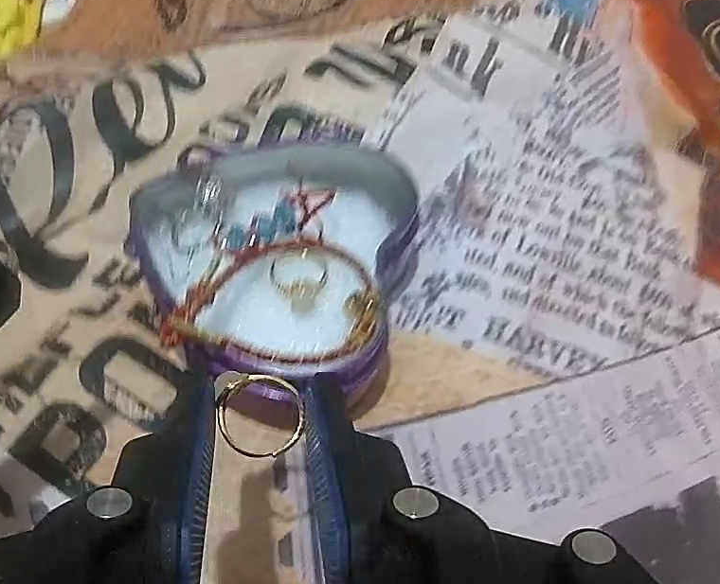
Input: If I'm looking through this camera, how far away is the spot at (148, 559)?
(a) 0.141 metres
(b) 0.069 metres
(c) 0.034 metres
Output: b
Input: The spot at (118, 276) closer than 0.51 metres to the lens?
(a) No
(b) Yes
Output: b
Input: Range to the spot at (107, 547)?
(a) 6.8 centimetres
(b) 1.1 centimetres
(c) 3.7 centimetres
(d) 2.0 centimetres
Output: a
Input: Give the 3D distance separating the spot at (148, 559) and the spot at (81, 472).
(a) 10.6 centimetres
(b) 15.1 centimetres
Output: a
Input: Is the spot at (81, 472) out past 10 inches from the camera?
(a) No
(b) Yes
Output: a
